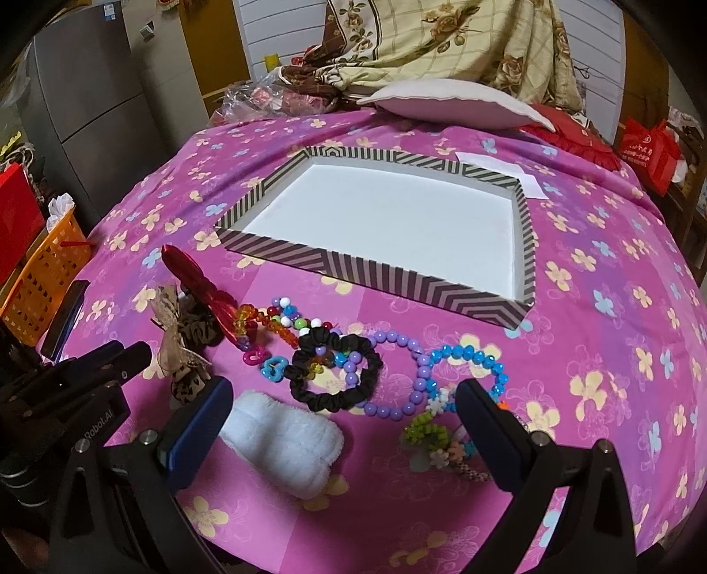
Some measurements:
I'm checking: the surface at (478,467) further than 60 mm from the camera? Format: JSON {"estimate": true}
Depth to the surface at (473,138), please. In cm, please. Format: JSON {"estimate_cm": 42.1}
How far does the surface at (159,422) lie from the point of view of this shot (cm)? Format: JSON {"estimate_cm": 18.3}
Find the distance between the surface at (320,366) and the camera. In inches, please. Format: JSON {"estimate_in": 7.8}
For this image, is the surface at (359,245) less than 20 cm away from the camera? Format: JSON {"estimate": false}
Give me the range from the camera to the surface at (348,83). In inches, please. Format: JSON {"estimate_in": 26.3}
